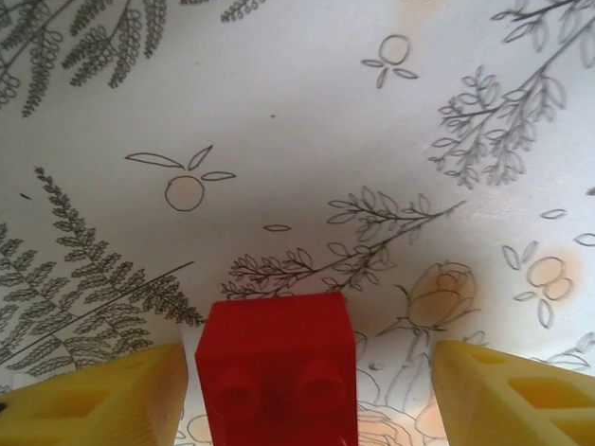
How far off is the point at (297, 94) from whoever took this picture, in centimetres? around 7.4 cm
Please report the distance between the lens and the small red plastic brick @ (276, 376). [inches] around 2.8 in
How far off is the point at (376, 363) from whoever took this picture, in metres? around 0.096 m
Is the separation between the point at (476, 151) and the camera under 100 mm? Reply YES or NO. YES
